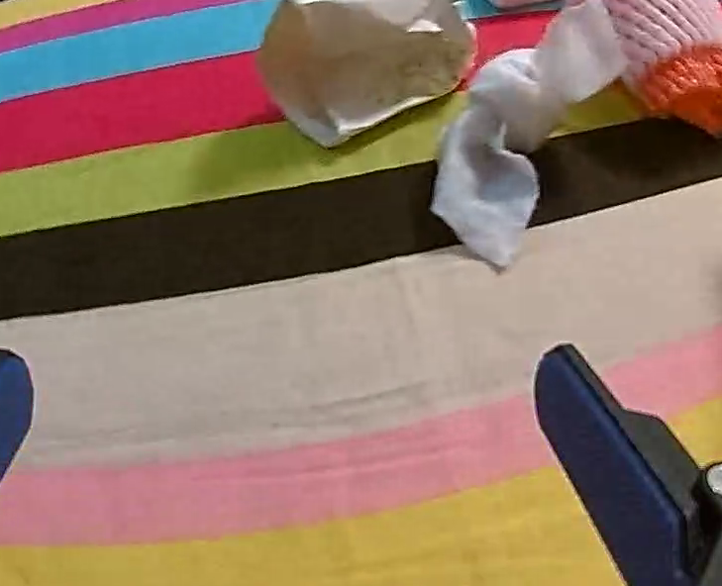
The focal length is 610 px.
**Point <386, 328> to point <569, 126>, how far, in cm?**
~13.0 centimetres

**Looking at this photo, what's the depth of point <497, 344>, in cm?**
~18.3 centimetres

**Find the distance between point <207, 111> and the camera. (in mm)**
~260 millimetres

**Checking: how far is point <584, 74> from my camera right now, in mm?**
~201 millimetres

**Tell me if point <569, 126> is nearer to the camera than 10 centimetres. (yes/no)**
no

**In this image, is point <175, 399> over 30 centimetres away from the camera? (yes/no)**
no

